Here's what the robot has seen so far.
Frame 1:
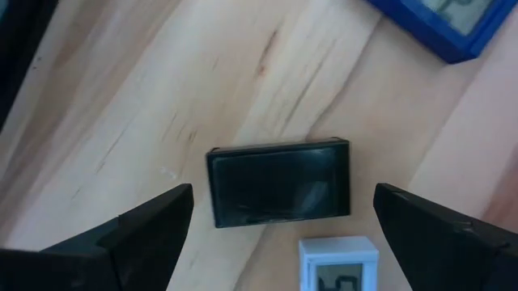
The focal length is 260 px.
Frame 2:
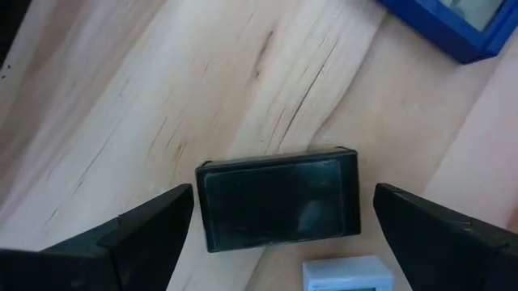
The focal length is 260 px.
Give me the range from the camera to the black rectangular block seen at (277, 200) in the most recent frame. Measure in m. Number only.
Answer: 0.097
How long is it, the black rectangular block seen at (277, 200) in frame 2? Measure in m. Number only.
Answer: 0.059
